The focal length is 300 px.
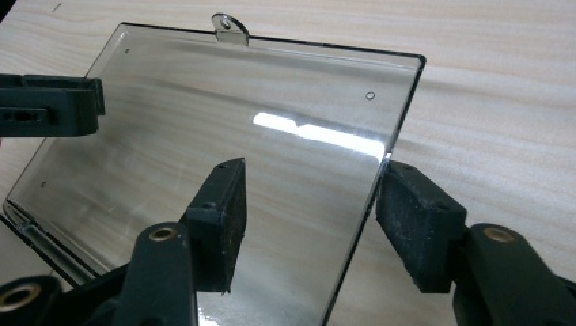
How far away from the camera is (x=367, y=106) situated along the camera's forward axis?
5.85 inches

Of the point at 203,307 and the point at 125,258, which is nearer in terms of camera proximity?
the point at 203,307

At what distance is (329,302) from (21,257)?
22.2cm

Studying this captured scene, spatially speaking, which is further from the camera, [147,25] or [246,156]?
[147,25]

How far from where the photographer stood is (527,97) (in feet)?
0.404

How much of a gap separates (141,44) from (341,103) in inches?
7.24

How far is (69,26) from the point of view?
0.986 feet

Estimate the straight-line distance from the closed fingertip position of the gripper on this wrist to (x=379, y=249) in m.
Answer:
0.044

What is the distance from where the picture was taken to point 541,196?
110 mm

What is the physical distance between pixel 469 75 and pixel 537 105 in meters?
0.029

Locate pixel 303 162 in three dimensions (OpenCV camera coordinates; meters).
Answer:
(0.008, 0.000, 0.151)

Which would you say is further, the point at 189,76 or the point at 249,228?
the point at 189,76

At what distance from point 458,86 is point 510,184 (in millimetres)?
49

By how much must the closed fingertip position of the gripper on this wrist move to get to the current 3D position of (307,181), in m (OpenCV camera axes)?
(0.001, 0.003, 0.035)

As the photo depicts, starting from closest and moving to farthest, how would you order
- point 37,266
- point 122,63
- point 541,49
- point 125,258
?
1. point 541,49
2. point 125,258
3. point 37,266
4. point 122,63

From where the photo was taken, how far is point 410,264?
7.8 centimetres

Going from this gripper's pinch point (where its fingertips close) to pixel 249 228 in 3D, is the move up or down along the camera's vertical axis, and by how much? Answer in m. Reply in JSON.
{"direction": "down", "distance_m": 0.027}

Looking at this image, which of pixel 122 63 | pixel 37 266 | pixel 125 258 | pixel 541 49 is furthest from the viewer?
pixel 122 63

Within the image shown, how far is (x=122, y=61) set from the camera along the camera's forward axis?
243 mm

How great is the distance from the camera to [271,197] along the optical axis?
0.497ft

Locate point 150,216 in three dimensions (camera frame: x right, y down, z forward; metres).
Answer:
(-0.082, 0.032, 0.177)

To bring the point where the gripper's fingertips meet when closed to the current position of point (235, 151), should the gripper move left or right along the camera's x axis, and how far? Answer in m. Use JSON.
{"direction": "left", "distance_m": 0.038}

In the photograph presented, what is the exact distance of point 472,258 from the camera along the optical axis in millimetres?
63

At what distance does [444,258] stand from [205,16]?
0.736 feet

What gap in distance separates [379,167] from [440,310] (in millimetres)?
61

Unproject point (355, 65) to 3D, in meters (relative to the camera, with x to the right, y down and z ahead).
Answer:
(0.037, -0.052, 0.159)

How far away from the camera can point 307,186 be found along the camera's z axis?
146 mm
